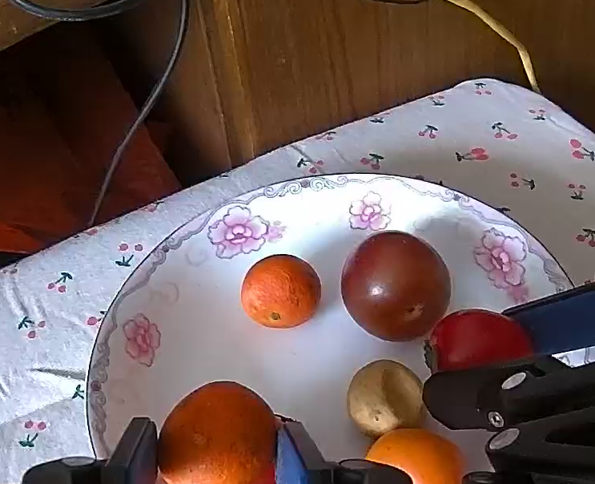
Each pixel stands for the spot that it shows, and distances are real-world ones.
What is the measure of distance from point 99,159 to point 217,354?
0.205 m

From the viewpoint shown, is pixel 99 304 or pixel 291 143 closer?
pixel 99 304

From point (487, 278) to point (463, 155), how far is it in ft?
0.319

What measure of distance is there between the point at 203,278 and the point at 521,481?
0.555 ft

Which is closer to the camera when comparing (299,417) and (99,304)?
(299,417)

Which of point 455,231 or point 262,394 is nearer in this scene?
point 262,394

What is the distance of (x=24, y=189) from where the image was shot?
0.304 meters

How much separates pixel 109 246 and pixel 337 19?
0.163m

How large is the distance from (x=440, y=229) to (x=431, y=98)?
123 mm

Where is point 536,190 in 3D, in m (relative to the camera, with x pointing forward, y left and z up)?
(0.291, -0.124, 0.028)

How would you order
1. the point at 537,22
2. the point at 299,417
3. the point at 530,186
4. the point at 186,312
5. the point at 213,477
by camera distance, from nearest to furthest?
the point at 213,477
the point at 299,417
the point at 186,312
the point at 530,186
the point at 537,22

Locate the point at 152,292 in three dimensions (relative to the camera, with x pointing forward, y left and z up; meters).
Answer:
(0.233, 0.058, -0.020)

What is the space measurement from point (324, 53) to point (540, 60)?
0.184m

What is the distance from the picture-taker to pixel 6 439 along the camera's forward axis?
211 millimetres

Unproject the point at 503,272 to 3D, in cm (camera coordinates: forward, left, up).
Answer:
(23.0, -8.3, -1.1)

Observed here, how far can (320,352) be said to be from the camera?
0.752 feet

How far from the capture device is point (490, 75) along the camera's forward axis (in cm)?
36.8

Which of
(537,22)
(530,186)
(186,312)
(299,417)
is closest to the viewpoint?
(299,417)

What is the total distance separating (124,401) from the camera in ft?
0.653

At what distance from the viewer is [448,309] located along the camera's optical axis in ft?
0.773

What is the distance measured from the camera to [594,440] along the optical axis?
9.5 centimetres

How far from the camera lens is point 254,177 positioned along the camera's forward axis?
0.980ft

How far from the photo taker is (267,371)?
0.737ft
